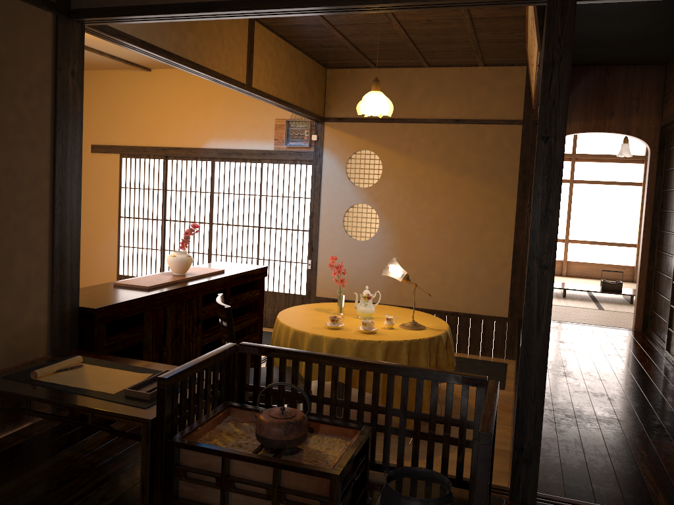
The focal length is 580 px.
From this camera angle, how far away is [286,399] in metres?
3.53

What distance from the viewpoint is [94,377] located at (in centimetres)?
257

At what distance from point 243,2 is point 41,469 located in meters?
2.18

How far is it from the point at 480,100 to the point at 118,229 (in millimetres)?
4755

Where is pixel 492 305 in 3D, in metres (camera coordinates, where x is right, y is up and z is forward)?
(1.64, -0.74, 6.15)

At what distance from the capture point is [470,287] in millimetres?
6211

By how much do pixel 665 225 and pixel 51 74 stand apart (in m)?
5.17

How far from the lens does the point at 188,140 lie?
715 centimetres

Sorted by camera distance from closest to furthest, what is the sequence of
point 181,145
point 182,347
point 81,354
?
point 81,354, point 182,347, point 181,145

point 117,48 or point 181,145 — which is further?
point 181,145

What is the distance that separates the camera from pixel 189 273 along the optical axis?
14.2ft

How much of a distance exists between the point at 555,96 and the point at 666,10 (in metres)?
2.53

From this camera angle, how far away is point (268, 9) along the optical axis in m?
2.58

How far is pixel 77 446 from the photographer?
2.65 m

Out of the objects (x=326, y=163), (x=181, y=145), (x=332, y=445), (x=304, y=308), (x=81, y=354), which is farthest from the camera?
(x=181, y=145)

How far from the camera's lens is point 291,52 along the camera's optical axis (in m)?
5.60

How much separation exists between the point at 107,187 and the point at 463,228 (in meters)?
4.55

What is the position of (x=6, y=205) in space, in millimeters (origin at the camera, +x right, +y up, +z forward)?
(-1500, 137, 2651)

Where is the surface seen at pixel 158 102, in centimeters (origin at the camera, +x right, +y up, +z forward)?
(-221, 166, 725)

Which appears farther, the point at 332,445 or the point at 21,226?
the point at 21,226

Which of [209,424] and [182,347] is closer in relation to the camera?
[209,424]

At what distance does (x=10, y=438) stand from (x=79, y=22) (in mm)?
2045

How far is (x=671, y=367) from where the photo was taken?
4.51 meters
